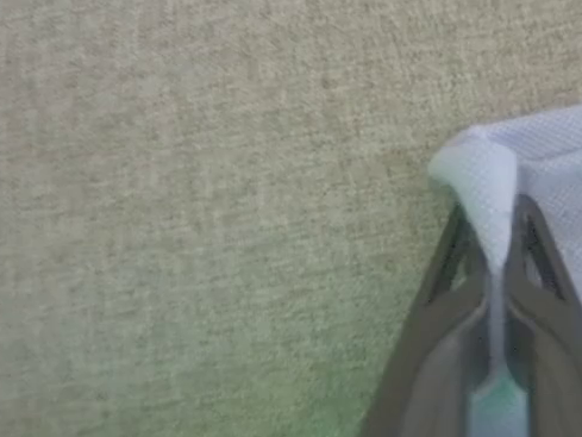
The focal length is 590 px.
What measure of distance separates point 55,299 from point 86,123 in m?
0.029

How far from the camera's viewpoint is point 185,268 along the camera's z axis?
0.100 m

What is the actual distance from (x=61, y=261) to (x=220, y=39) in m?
0.043

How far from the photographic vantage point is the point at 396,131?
9.1cm

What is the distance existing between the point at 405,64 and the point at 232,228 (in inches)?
1.48

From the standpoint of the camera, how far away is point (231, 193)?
98 mm

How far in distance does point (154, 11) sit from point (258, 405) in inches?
2.61

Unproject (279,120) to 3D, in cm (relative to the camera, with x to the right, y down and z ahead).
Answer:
(-0.2, -1.6, 9.7)

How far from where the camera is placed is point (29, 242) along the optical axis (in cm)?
10.9

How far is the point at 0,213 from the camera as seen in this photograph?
0.112 m

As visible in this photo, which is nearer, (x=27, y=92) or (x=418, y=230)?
(x=418, y=230)

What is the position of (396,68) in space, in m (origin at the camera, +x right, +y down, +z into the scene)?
(0.016, -0.024, 0.092)

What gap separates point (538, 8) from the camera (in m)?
0.086

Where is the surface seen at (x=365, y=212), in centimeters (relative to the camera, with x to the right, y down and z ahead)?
(1.1, -0.1, 9.2)

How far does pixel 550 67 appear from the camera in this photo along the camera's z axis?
84 mm

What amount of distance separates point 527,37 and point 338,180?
0.126 ft

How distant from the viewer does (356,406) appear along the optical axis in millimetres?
89

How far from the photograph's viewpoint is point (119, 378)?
0.336ft

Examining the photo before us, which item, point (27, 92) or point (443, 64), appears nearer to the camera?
point (443, 64)

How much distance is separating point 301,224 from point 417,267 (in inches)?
0.76

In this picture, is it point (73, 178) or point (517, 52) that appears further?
point (73, 178)
